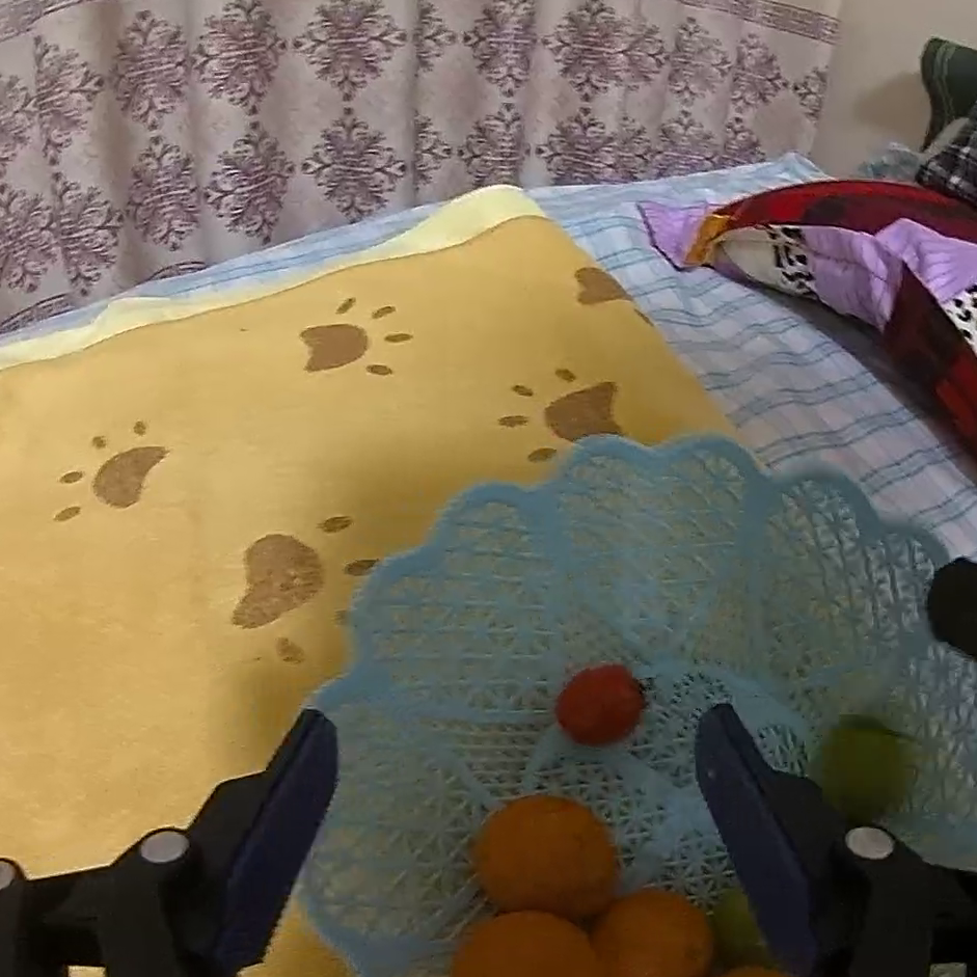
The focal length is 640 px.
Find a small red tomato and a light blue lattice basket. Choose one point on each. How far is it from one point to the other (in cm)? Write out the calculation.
Small red tomato: pixel (601, 706), depth ~ 19.1 cm
Light blue lattice basket: pixel (733, 584), depth ~ 21.3 cm
Offset across the image ~ 6.1 cm
Depth offset = 21.3 - 19.1 = 2.2 cm
Total distance = sqrt(offset across the image**2 + depth offset**2) = sqrt(6.1**2 + 2.2**2) = 6.5 cm
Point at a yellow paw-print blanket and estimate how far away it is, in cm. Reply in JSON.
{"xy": [47, 593], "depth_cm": 22.0}
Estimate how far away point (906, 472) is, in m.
0.297
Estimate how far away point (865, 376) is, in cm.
35.2
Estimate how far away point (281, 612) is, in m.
0.223
